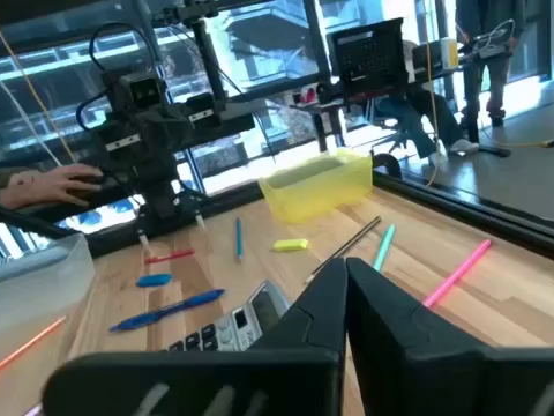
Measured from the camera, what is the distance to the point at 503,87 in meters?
3.167

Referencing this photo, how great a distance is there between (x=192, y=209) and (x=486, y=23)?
10.990 ft

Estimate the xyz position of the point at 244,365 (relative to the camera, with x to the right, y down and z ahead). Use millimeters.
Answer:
(-3, 15, 35)

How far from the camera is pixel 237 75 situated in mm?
3678

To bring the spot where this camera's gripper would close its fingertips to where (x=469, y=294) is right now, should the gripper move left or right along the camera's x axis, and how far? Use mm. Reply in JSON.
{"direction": "right", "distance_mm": 165}

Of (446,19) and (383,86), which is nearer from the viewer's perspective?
(383,86)

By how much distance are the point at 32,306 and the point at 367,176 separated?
54.0 cm

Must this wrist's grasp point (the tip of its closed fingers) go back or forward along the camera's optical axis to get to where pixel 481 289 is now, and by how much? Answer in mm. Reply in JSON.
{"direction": "forward", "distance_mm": 236}

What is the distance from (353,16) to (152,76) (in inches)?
146.47

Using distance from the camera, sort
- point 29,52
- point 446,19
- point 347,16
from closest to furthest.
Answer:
point 29,52
point 446,19
point 347,16

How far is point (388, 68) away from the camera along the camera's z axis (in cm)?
235.6

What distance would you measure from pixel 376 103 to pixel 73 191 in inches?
120.93

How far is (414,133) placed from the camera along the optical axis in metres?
3.225

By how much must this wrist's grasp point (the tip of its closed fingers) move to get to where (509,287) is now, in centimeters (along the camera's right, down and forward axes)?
(20.1, 5.7, 22.7)

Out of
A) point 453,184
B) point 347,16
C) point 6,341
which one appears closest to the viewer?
point 6,341

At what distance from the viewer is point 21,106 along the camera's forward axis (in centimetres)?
310.5

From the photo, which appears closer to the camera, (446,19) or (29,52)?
(29,52)

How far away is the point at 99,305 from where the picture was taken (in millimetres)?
540

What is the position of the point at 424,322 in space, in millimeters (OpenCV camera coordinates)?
(26, 21, 64)

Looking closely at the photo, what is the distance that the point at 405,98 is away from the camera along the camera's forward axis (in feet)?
10.303

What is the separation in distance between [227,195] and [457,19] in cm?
324.7

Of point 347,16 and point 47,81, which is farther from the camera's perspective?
point 347,16

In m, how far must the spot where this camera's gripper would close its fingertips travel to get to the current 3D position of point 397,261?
0.349

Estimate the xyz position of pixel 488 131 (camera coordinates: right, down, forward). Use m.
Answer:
(2.101, -0.763, 3.508)

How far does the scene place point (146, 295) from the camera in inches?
20.92

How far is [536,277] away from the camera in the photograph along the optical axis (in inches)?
13.20

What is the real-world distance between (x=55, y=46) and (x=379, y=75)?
8.256 ft
